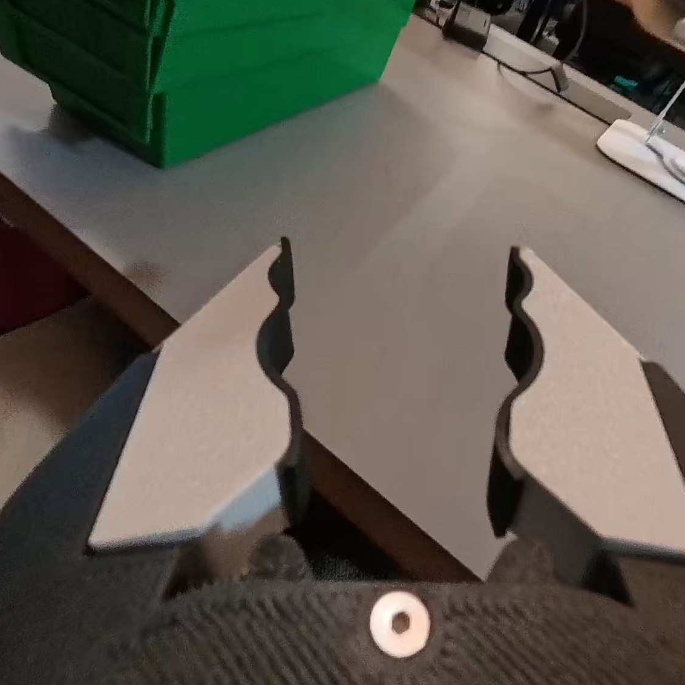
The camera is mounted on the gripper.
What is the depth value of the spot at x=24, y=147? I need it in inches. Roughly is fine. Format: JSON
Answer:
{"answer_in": 10}
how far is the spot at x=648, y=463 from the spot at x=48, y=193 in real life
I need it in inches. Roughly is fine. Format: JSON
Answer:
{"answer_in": 10}
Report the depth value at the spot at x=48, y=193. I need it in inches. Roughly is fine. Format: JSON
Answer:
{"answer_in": 10}
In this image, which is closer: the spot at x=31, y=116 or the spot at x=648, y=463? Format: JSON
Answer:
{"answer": "spot at x=648, y=463"}
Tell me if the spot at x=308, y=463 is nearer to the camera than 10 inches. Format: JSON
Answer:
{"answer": true}
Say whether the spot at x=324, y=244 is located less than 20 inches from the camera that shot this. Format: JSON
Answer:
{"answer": true}
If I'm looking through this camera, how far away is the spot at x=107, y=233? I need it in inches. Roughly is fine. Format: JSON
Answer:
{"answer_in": 9}
